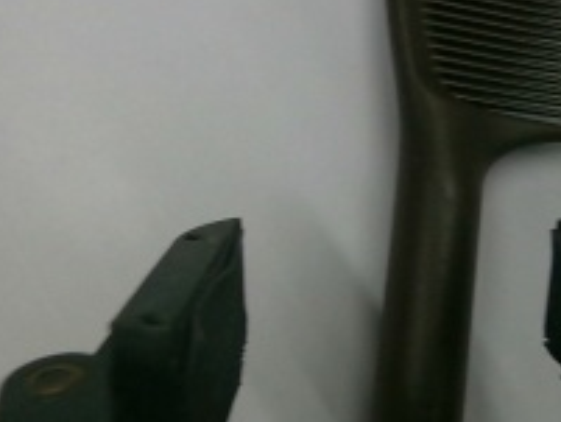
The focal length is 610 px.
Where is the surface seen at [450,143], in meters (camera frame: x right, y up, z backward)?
(0.036, 0.014, -0.124)

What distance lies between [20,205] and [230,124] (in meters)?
0.050

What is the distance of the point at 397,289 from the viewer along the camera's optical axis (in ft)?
0.398

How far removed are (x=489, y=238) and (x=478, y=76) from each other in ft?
0.119

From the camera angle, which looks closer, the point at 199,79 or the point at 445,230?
the point at 445,230

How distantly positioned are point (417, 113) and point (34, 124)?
8.6 centimetres

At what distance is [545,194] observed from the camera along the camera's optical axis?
134mm

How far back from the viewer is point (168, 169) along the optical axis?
0.141m

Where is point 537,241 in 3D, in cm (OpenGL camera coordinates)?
(5.9, -0.7, -13.3)

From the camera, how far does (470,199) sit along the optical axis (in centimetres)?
12.2

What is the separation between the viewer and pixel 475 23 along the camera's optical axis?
5.21 inches

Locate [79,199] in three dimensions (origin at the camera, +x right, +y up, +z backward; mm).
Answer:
(-44, 2, -141)

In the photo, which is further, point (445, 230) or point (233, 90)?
point (233, 90)

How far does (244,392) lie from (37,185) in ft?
0.214

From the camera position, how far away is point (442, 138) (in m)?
0.124

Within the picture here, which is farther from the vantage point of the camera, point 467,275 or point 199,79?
point 199,79

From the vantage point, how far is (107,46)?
5.76 inches

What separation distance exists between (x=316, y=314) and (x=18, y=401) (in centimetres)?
7.7

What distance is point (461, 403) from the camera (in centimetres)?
11.7

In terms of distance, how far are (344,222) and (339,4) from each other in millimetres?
52

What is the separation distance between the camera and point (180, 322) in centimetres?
7.0
